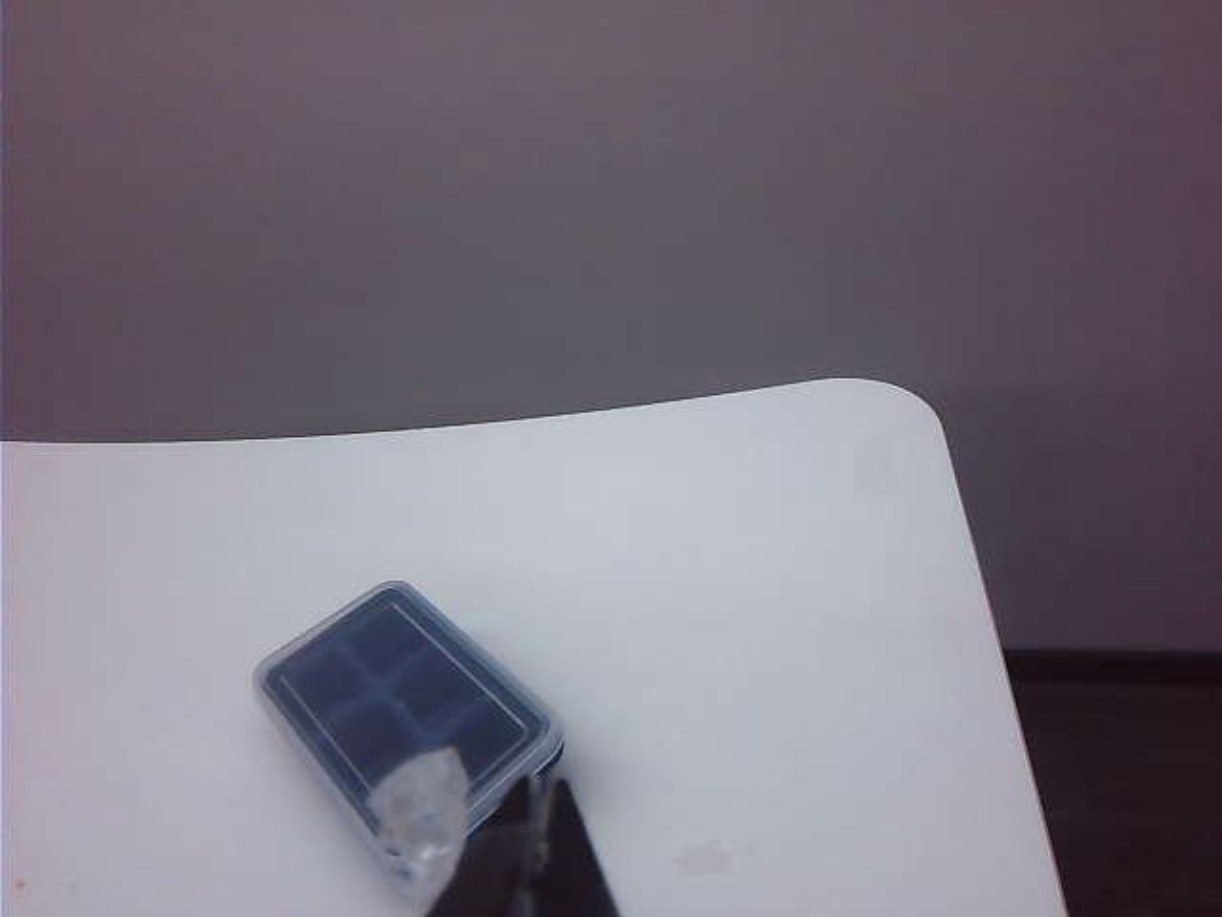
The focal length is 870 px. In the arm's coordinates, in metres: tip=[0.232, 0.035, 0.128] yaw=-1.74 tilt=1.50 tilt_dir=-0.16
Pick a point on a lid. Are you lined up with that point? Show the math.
Lid: pixel (403, 690)
Where the gripper would land if it went straight down: below the image
Error right in the image ~ -0.098 m
Error up in the image ~ 0.149 m
Image right, in the arm's axes = (cos(yaw), sin(yaw)) = (cos(-1.74), sin(-1.74)) = (-0.168, -0.986)
Image up, in the arm's axes = (-sin(yaw), cos(yaw)) = (0.986, -0.168)
Move = error right * image right + error up * image up = -0.098 * (-0.168, -0.986) + 0.149 * (0.986, -0.168) = (0.163, 0.072) m
New position = tip + move = (0.232, 0.035) + (0.163, 0.072) = (0.395, 0.107) m
Distance to move = sqrt(0.163**2 + 0.072**2) = 0.178 m
Lined up (within 0.02 m)? 0.178 >= 0.02, so no
